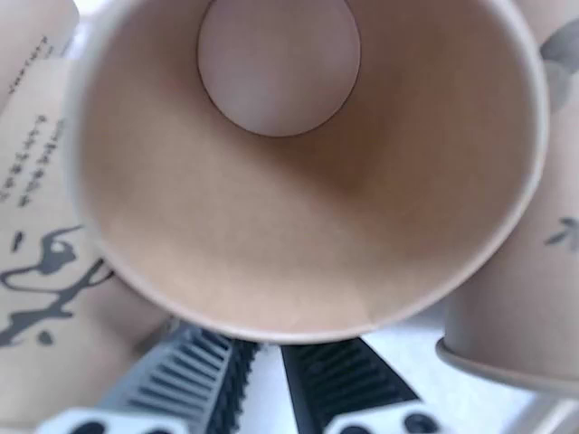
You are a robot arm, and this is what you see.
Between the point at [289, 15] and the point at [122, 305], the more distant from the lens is the point at [289, 15].
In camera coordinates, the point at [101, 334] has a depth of 84 mm.
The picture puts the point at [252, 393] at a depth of 132 mm.
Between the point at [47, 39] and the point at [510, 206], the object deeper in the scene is the point at [47, 39].
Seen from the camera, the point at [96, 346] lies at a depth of 83 mm.
